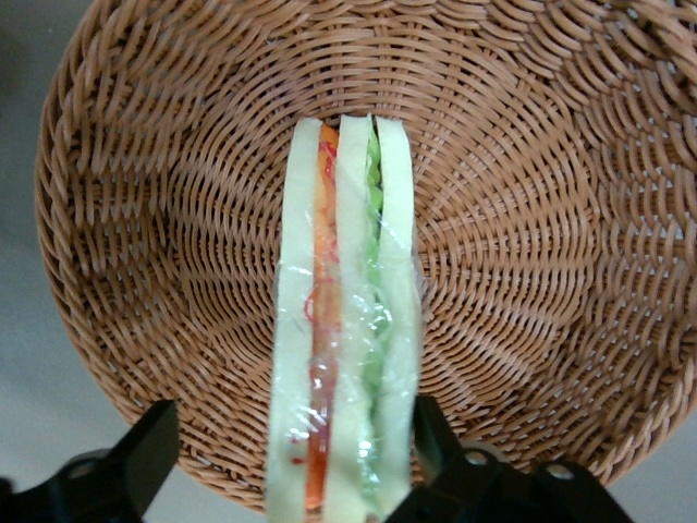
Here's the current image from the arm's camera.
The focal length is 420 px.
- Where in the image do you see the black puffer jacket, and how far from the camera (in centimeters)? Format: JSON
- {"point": null, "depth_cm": null}
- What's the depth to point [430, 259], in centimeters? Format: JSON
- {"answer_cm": 21.4}
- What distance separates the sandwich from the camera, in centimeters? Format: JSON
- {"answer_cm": 13.9}
